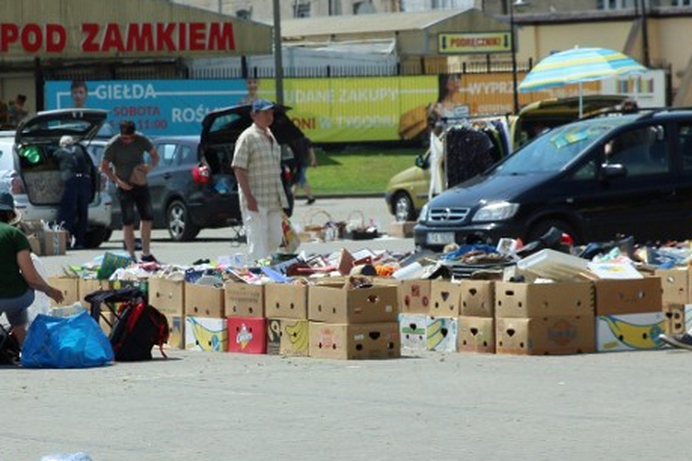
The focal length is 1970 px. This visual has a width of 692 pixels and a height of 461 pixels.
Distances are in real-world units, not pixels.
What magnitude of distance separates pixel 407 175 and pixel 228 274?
1612 centimetres

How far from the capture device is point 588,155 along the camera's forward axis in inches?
820

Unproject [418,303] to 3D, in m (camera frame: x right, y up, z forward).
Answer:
(0.62, -0.63, 17.00)

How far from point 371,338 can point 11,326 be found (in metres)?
2.92

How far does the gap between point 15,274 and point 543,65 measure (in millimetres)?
19504

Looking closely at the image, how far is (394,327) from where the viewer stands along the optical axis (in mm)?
16167

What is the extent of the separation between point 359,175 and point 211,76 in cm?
1065

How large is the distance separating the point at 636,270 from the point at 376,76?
44.6 m

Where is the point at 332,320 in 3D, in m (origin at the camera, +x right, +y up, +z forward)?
(-0.11, -0.73, 16.11)

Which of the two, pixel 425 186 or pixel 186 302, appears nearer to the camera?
pixel 186 302

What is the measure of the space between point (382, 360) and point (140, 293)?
7.05ft

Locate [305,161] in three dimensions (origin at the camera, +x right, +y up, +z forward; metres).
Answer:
(-0.54, 0.91, 26.31)

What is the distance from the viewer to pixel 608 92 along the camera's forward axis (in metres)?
42.4

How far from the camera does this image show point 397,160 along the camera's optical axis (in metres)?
53.2

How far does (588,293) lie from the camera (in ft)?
53.2

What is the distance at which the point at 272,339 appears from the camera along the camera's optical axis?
16.7 meters

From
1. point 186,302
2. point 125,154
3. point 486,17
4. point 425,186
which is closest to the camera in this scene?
point 186,302

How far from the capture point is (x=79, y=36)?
164ft

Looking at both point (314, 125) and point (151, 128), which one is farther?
point (314, 125)

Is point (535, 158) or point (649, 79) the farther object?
point (649, 79)

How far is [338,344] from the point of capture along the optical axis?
16048 millimetres

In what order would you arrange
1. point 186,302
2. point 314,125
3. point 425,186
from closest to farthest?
1. point 186,302
2. point 425,186
3. point 314,125

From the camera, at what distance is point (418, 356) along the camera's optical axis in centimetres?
1642
